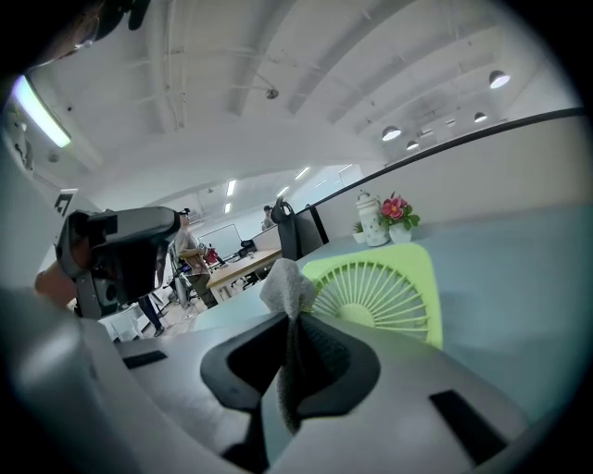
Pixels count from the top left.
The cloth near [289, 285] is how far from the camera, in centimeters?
11.1 centimeters.
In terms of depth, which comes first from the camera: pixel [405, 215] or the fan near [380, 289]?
The fan near [380, 289].
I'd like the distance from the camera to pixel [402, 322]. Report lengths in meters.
0.078 meters.
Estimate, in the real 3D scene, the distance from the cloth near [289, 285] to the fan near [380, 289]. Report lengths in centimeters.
7.4 centimeters.
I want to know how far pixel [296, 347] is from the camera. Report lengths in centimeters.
9.2 centimeters.
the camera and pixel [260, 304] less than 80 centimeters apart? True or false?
True.
